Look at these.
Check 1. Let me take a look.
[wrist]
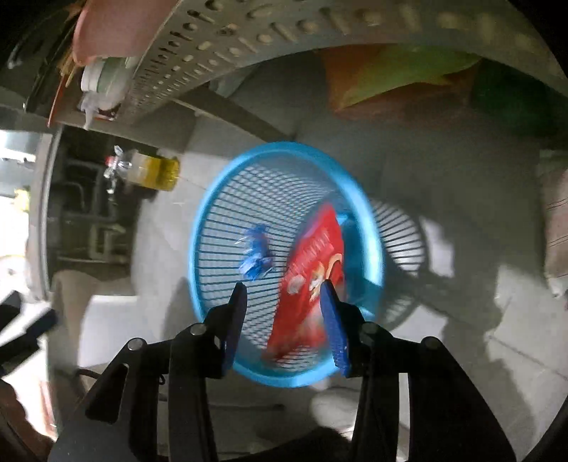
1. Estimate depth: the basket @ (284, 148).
Its depth is about 190 mm.
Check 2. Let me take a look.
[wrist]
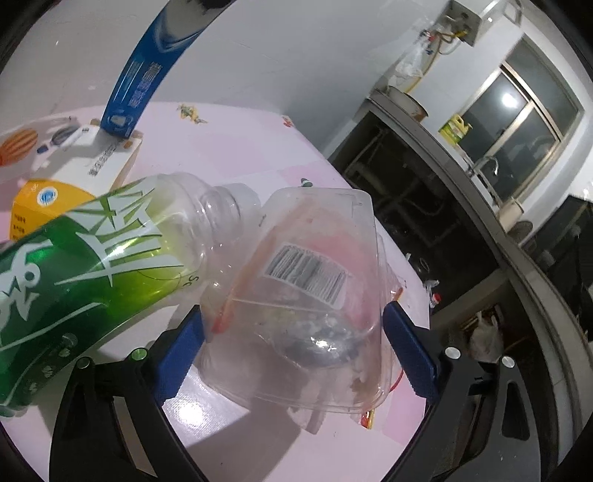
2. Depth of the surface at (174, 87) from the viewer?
295 mm from the camera.
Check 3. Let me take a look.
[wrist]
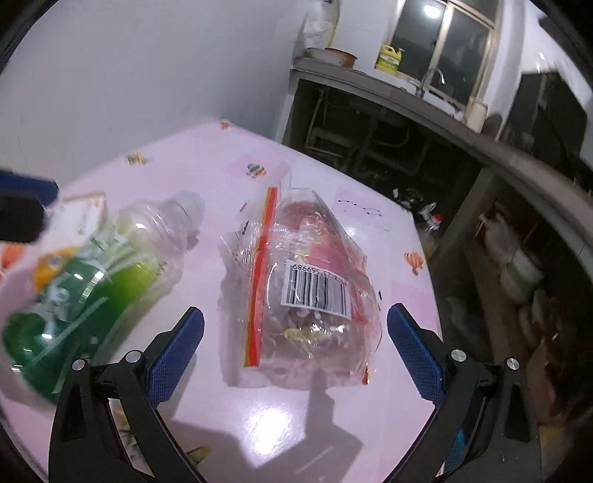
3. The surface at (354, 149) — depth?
It's roughly 1347 mm from the lens.
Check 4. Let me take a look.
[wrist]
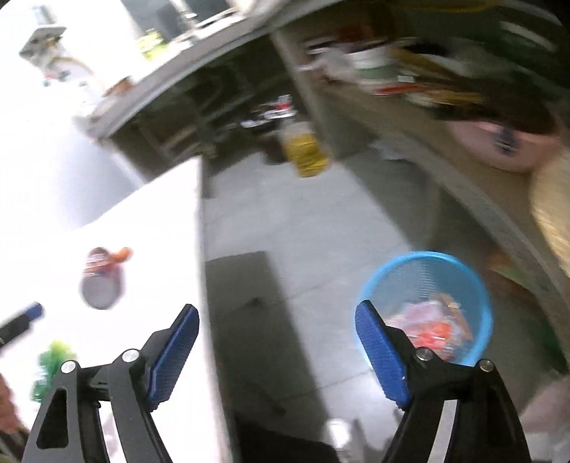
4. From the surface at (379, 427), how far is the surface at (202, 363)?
That's roughly 501 mm.
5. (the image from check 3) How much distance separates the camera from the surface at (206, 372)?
135 mm or so.
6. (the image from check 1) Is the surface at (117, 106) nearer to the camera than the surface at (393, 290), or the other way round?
The surface at (393, 290), it seems.
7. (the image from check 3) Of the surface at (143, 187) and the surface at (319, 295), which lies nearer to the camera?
The surface at (319, 295) is nearer the lens.
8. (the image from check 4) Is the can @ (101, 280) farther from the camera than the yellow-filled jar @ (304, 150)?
nope
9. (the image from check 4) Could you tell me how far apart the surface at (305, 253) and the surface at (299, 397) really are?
Somewhere around 471 mm.
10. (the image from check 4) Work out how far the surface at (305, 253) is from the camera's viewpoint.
Estimated at 827 mm.
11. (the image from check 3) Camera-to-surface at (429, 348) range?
The surface at (429, 348) sits about 70 mm away.
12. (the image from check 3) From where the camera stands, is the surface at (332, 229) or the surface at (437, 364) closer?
The surface at (437, 364) is closest.
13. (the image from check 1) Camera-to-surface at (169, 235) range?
That's 868 mm.
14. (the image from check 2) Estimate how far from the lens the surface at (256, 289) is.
It's about 114 mm away.
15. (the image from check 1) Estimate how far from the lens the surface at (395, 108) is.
Depth: 256 mm.
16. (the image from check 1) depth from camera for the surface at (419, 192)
Maybe 287 mm.
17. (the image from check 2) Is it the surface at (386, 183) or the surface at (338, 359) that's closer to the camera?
That would be the surface at (338, 359).
